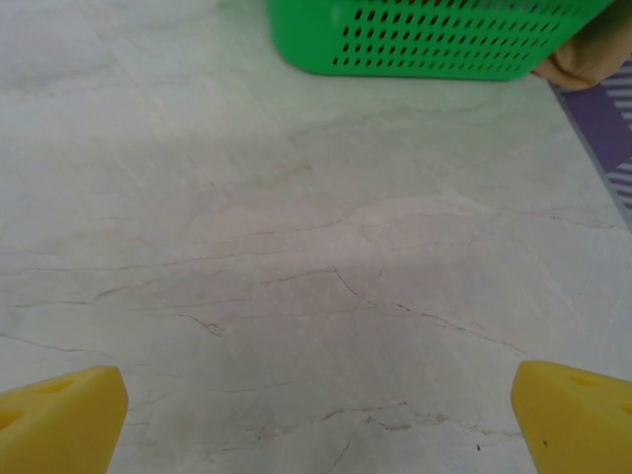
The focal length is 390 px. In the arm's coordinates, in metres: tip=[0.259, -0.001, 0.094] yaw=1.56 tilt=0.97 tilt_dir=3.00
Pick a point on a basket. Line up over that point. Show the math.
Basket: pixel (425, 39)
Going straight down, the gripper lands at: (282, 413)
Error right in the image ~ 0.074 m
Error up in the image ~ 0.201 m
Image right, in the arm's axes = (cos(yaw), sin(yaw)) = (cos(1.56), sin(1.56)) = (0.011, 1.000)
Image up, in the arm's axes = (-sin(yaw), cos(yaw)) = (-1.000, 0.011)
Move = error right * image right + error up * image up = 0.074 * (0.011, 1.000) + 0.201 * (-1.000, 0.011) = (-0.200, 0.076) m
Goal = tip + move = (0.259, -0.001) + (-0.200, 0.076) = (0.059, 0.075) m
Length of the move = sqrt((-0.200)**2 + 0.076**2) = 0.214 m
Already lined up (within 0.02 m)? 0.214 >= 0.02, so no
